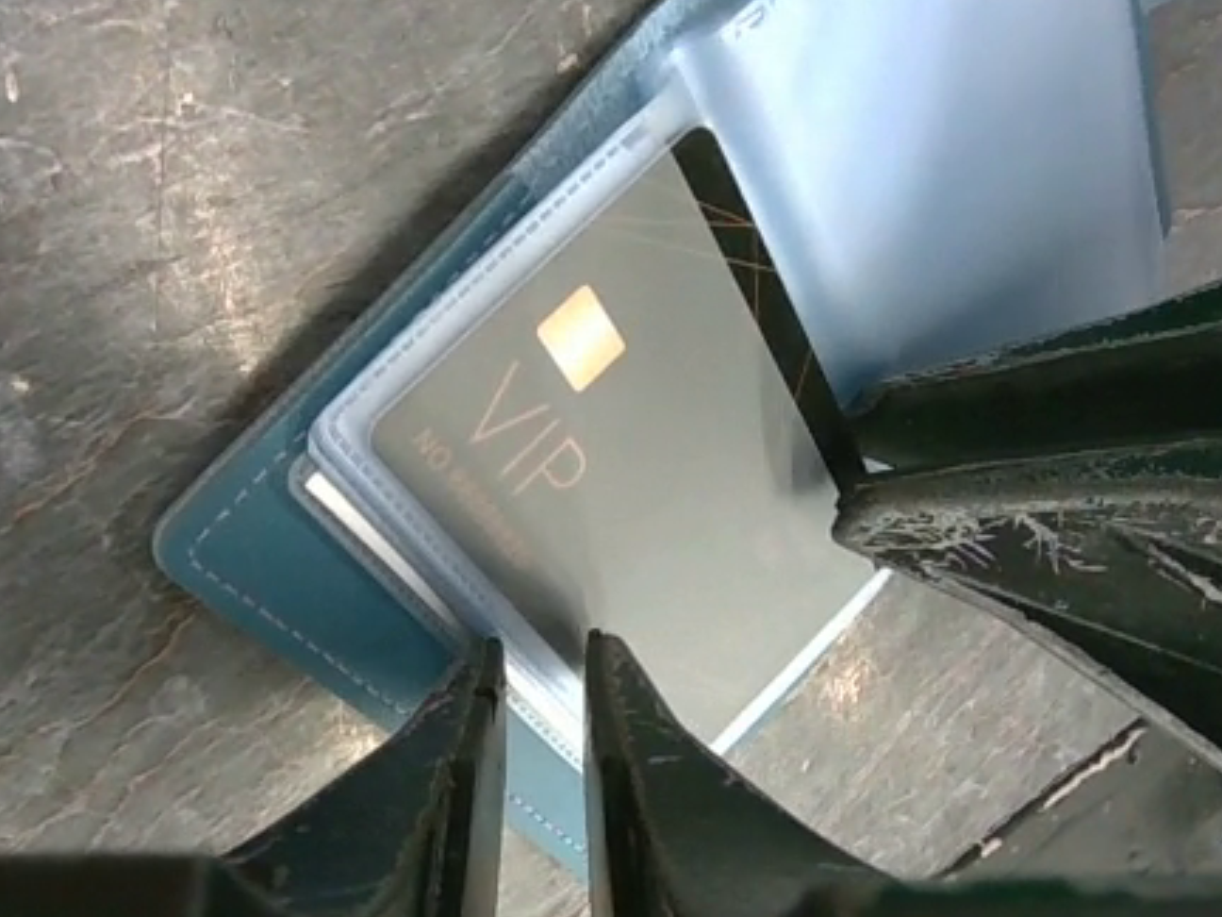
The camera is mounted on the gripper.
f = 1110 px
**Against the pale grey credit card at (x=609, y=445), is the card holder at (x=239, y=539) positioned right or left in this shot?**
left

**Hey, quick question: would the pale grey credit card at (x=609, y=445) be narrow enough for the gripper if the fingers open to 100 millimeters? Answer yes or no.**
Yes

